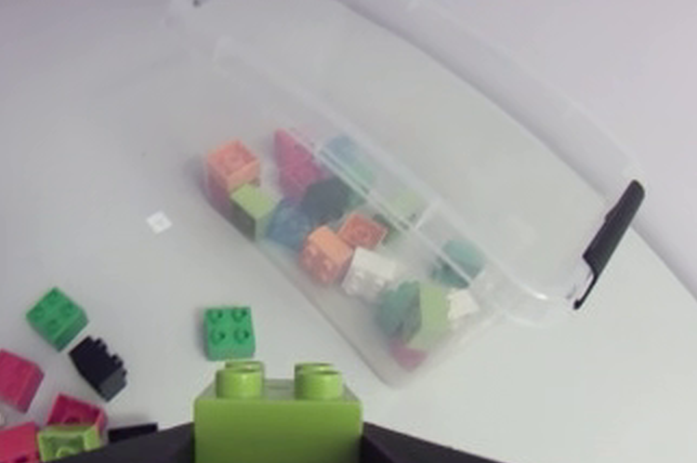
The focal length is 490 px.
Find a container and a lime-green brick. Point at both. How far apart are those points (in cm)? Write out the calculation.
Container: pixel (488, 143), depth ~ 33.4 cm
Lime-green brick: pixel (278, 433), depth ~ 10.5 cm
Gap in the image plane ~ 21.4 cm
Depth gap = 33.4 - 10.5 = 22.9 cm
Straight-line distance = sqrt(gap in the image plane**2 + depth gap**2) = sqrt(21.4**2 + 22.9**2) = 31.3 cm
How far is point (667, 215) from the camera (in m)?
0.46
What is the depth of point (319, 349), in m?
0.35
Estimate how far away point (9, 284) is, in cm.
33.8
